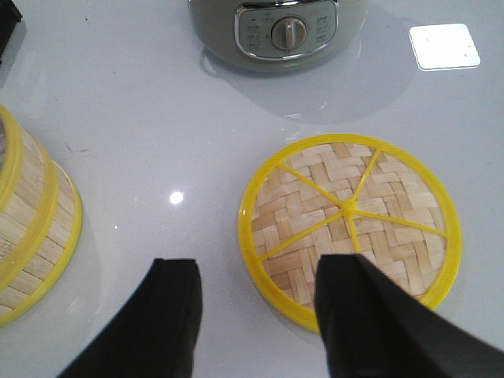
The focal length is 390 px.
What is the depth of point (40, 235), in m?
0.367
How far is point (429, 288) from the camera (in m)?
0.354
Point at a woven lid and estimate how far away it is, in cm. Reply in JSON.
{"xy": [336, 193], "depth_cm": 39.1}
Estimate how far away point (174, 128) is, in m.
0.498
